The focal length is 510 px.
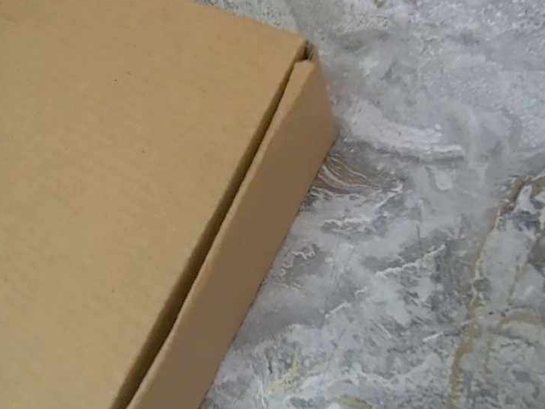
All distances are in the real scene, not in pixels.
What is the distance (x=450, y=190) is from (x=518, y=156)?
22 millimetres

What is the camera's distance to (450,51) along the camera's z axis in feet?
0.616

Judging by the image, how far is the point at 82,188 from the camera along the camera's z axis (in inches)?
5.86

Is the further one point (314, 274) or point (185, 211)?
point (314, 274)

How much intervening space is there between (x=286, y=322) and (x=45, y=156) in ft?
0.318

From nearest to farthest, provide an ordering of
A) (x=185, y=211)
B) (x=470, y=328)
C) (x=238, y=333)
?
(x=185, y=211) → (x=470, y=328) → (x=238, y=333)

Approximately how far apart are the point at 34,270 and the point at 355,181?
0.112 metres

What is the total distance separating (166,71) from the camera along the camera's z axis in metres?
0.151

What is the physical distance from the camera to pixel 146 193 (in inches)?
5.62

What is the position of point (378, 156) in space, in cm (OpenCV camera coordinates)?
(3.6, -1.6, 18.6)

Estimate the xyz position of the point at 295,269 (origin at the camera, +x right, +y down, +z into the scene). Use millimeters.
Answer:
(7, 22, 184)

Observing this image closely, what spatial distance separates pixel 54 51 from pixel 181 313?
95 mm

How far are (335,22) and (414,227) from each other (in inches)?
3.24

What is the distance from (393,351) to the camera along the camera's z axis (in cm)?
16.9

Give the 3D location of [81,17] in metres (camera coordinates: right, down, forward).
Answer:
(-0.066, -0.059, 0.168)

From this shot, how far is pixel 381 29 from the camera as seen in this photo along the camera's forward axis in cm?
19.8

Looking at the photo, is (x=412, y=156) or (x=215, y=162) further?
(x=412, y=156)

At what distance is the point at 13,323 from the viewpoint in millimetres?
145

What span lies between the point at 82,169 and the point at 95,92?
0.024 meters

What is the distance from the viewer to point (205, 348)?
159 mm

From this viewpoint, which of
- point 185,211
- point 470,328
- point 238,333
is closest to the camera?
point 185,211

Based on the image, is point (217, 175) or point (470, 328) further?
point (470, 328)

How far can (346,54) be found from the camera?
7.85 inches
